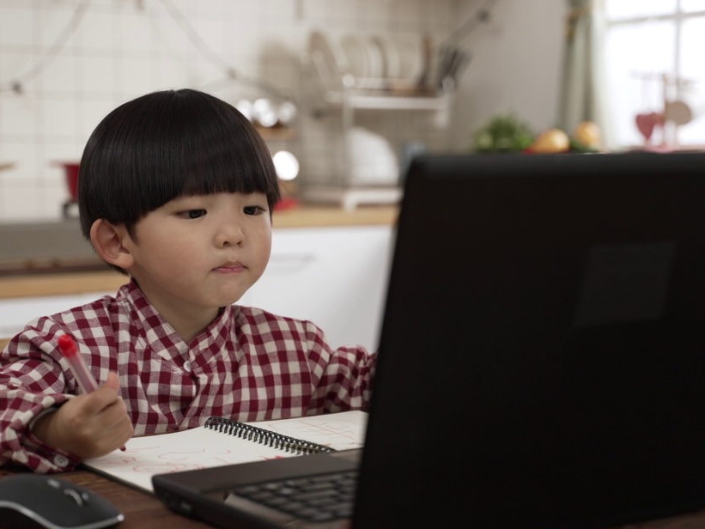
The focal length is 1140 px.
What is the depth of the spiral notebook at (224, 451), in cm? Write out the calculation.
Edges: (84, 466), (366, 419)
Real size: about 23.7 cm
Apparent size = sqrt((366 - 84)^2 + (466 - 419)^2) = 286 px
Depth = focal length * real size / apparent size = 1140 * 23.7 / 286 = 94.5 cm
